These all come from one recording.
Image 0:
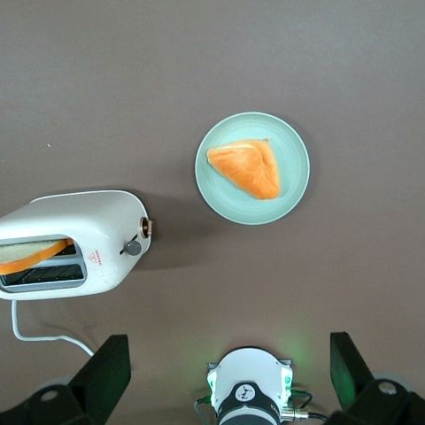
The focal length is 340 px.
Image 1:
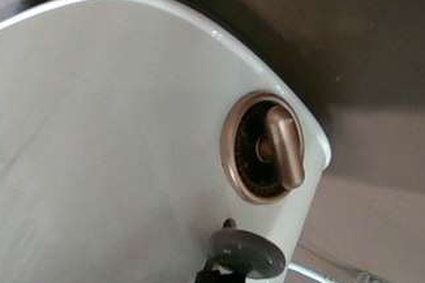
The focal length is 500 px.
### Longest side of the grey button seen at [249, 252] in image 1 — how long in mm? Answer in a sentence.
It measures roughly 23 millimetres.

